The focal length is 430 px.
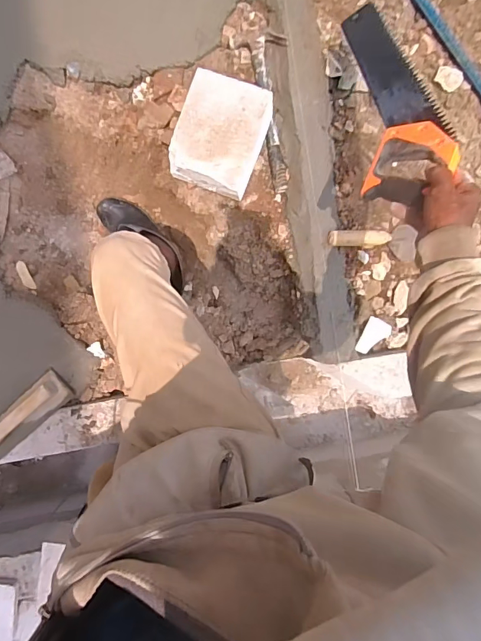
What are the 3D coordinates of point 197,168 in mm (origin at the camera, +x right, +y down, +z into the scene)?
(-92, -315, 896)

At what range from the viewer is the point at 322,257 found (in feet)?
3.229

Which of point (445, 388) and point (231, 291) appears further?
point (231, 291)

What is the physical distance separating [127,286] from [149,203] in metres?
0.560

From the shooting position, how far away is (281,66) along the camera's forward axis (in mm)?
1006

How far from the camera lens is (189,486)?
0.421 meters

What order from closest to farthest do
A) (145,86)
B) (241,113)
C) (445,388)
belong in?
(445,388) < (241,113) < (145,86)

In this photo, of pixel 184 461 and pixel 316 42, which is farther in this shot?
pixel 316 42

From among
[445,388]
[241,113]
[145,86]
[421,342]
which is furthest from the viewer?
[145,86]

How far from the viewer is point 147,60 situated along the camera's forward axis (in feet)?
3.262

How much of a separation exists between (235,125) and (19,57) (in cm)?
54.2

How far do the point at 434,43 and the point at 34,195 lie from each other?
1032mm

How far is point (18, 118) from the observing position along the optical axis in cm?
98.4

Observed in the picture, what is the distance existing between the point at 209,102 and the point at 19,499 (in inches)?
49.86

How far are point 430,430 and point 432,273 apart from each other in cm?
21.4

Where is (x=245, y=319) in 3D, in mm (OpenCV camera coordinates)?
(10, -1, 1167)

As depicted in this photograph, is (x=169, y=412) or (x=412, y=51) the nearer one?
(x=169, y=412)

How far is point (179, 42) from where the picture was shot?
1.013m

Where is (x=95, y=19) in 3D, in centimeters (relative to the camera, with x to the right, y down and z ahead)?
(-33.7, -69.8, 99.1)

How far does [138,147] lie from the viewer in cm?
103.1

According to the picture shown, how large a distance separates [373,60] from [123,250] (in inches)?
21.71

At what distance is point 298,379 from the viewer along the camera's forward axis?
1.183 meters

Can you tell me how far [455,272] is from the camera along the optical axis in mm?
483
